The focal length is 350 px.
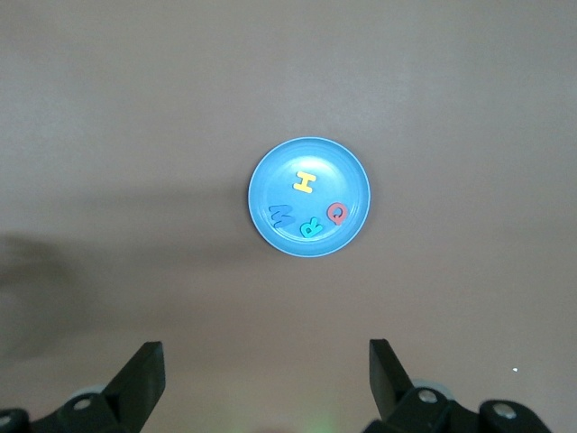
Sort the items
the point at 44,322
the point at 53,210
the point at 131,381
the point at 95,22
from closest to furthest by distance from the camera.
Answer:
the point at 131,381 < the point at 95,22 < the point at 53,210 < the point at 44,322

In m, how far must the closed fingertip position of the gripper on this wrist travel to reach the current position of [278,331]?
0.495

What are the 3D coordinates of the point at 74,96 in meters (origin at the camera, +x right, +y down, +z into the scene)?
(-0.341, -0.191, 0.546)

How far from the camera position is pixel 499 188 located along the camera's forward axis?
0.590 meters

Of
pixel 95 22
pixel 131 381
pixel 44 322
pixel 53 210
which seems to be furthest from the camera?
pixel 44 322

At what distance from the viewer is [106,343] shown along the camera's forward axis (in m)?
0.634

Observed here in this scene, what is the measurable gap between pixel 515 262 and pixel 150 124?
2.201 ft

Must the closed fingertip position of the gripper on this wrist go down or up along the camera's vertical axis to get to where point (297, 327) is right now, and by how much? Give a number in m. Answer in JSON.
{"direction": "down", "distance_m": 0.139}

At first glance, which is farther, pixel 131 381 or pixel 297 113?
pixel 297 113

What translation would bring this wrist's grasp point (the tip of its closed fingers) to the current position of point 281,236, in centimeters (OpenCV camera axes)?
(-0.4, -2.8, 42.6)

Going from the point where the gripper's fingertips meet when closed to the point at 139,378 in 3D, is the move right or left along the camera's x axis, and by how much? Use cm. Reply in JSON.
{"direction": "left", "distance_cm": 4.3}

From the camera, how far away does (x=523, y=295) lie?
0.632 m

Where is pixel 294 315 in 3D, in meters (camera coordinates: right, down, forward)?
(0.007, 0.176, 0.631)

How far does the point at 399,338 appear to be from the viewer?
645mm

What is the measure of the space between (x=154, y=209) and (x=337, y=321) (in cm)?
37.7

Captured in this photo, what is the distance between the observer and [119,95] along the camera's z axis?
0.547 metres

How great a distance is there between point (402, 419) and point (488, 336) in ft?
2.203

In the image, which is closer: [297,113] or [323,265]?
[297,113]

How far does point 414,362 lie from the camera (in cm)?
65.6

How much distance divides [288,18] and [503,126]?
1.275 feet

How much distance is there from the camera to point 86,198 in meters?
0.579

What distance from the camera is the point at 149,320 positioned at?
62.7 centimetres

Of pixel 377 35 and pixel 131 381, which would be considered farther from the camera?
pixel 377 35

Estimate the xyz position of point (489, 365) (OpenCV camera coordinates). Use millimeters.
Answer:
(380, 283, 661)

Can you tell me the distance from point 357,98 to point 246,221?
0.270m

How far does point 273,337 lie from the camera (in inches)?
25.15

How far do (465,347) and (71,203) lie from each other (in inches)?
29.55
